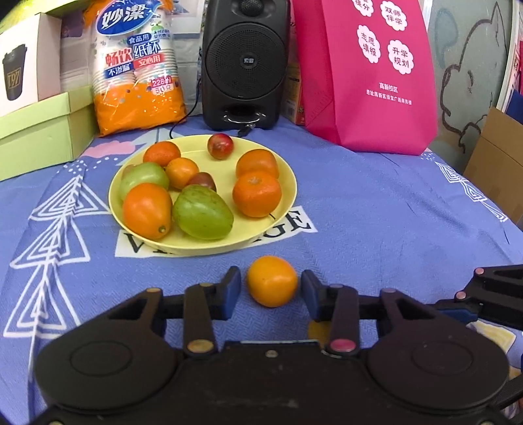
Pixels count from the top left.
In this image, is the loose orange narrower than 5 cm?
Yes
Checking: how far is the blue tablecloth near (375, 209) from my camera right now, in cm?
About 24.9 cm.
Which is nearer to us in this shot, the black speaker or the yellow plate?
Closer: the yellow plate
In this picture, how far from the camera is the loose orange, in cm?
The depth is 13.9 cm.
